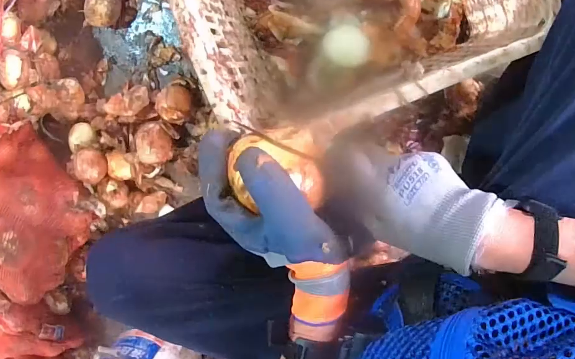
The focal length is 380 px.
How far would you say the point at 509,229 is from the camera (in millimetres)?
238

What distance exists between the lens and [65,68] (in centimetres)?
68.1

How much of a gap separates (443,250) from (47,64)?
75.7cm

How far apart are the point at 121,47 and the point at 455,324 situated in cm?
70.3

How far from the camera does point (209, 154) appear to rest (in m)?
0.305

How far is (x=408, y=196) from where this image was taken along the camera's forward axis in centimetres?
26.2

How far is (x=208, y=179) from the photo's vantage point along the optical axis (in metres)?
0.303

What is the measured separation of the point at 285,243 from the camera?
0.285m

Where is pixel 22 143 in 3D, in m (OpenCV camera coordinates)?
(-0.552, -0.062, 0.643)

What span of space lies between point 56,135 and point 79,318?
479 mm

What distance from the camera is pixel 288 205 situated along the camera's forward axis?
0.268 meters

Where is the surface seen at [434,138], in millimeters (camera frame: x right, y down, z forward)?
(234, -64, 576)

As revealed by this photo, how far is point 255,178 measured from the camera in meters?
0.262

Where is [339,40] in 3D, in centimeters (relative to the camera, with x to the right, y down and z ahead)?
(6.5, -18.3, 47.5)

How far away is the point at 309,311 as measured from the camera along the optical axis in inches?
12.18
